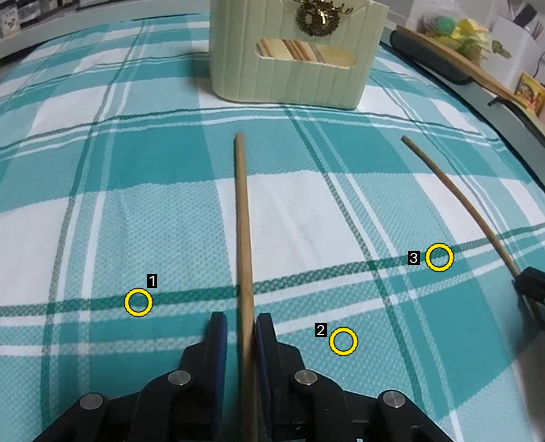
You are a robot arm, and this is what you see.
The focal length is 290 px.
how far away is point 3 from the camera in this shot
17.2 centimetres or so.
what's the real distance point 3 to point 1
About 18.5 centimetres.
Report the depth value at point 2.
Maybe 12.4 centimetres.
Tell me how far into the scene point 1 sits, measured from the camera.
The camera is 11.9 centimetres from point 1.
